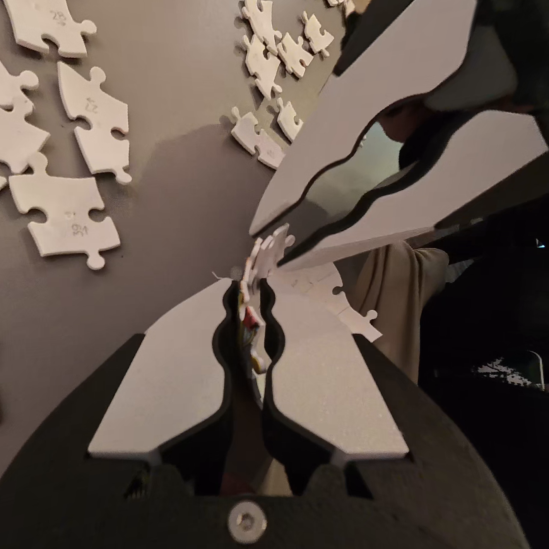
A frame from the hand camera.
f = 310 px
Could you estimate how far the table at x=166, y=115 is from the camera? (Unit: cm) 15.0
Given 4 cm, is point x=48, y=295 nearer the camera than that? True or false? False
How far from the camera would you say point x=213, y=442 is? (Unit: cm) 6.6
